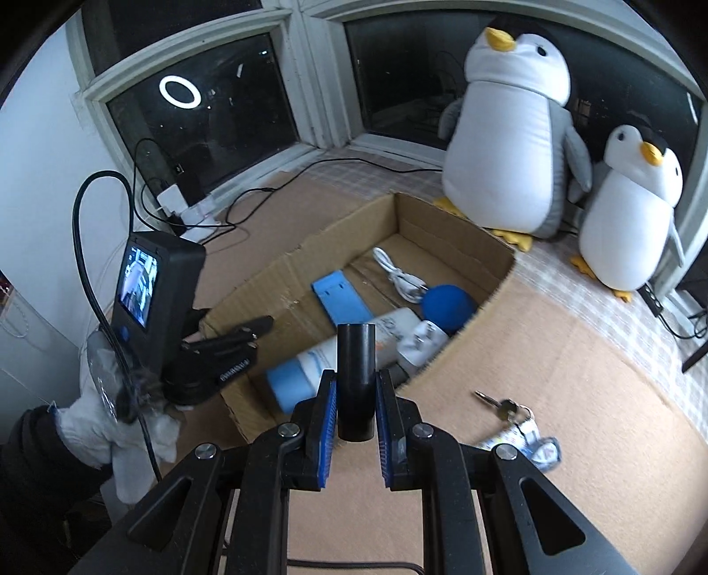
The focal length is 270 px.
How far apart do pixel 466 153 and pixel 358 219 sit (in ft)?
0.53

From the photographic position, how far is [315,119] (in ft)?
1.65

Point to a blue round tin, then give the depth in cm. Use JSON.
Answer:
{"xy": [446, 305], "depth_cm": 24.2}

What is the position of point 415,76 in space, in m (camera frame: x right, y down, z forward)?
(0.108, -0.417, 0.353)

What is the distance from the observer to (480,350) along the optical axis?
23.4cm

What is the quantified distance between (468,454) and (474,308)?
18.7 centimetres

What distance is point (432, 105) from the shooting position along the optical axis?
38.2 cm

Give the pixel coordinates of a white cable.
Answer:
(398, 274)

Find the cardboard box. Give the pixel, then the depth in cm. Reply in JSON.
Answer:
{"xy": [451, 230], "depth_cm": 26.6}

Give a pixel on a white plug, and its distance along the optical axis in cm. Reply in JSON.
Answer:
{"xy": [420, 343], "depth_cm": 19.5}

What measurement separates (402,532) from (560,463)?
0.14 metres

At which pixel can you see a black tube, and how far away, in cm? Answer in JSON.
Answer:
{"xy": [355, 376], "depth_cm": 11.2}

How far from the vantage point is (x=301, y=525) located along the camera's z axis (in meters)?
0.17

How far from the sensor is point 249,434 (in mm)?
163

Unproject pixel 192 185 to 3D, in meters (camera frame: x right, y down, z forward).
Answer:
(-0.290, -0.216, 0.386)

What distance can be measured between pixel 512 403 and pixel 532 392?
3.1cm

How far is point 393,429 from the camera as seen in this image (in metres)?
0.08

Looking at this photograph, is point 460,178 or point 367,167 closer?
point 460,178

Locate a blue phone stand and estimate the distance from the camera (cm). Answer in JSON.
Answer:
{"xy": [341, 299], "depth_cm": 28.4}

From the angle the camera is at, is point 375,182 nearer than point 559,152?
No

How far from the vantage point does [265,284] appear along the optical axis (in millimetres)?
260

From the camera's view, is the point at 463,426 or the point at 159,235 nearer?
the point at 159,235

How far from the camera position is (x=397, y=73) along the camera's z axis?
37.1 cm
